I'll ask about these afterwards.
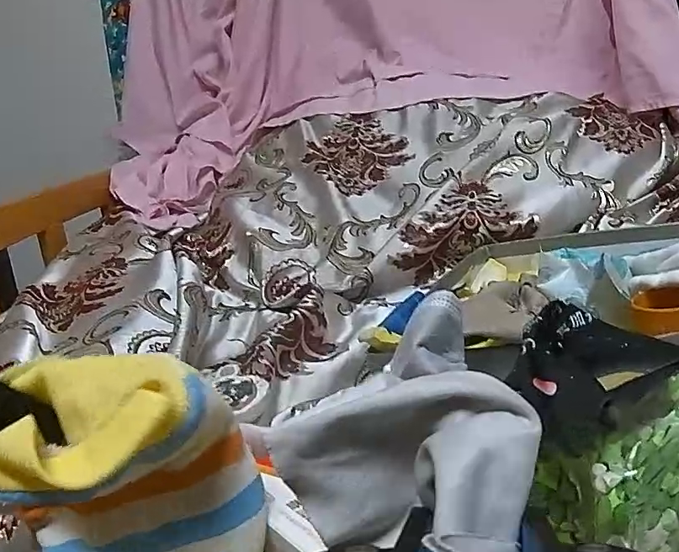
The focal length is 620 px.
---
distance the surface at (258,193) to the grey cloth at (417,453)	0.732 m
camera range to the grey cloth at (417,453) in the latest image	0.139 m
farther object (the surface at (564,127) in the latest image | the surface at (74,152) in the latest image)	the surface at (74,152) in the latest image
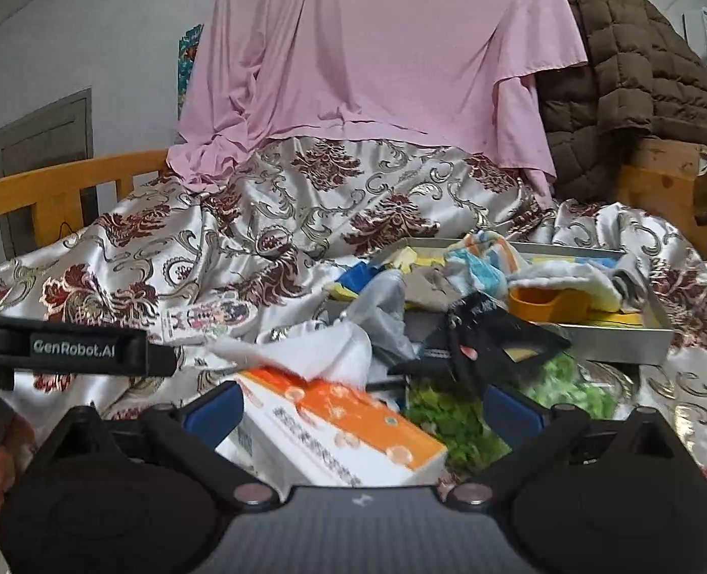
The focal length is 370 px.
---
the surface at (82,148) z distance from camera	1.247 m
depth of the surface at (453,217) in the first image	0.675 m
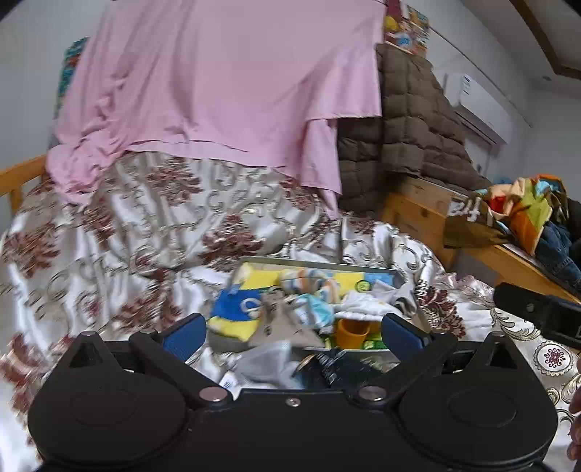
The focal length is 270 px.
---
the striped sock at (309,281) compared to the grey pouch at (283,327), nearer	the grey pouch
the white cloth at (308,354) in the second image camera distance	0.238 m
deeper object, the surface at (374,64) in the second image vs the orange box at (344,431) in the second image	the surface at (374,64) in the second image
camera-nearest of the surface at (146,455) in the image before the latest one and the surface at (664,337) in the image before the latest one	the surface at (146,455) in the image before the latest one
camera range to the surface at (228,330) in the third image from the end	0.630 m
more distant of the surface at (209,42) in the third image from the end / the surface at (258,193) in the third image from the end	the surface at (209,42) in the third image from the end
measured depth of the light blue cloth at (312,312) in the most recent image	0.406 m
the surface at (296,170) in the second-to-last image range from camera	0.765 m
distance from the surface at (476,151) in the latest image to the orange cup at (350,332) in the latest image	2.000 m
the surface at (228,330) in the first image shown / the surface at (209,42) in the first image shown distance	0.845 m
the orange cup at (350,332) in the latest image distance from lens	0.406 m
